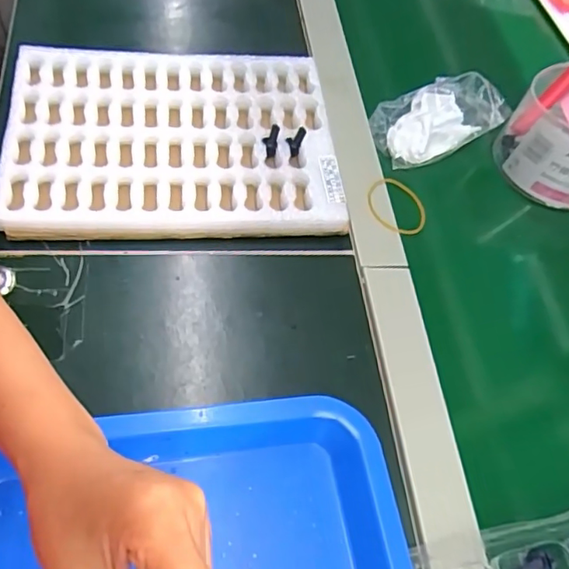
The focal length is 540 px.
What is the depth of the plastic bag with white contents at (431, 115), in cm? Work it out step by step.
Opposite edges: (375, 147), (500, 92)
Real size ≈ 12.7 cm
Size in pixels = √((500 − 375)² + (147 − 92)²) = 137 px
Distance = focal length × real size / size in pixels = 540 × 12.7 / 137 = 50.1 cm
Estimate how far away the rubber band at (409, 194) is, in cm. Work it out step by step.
Opposite edges: (367, 206), (424, 207)
Real size ≈ 4.9 cm
Size in pixels = √((424 − 367)² + (207 − 206)²) = 57 px
Distance = focal length × real size / size in pixels = 540 × 4.9 / 57 = 46.4 cm
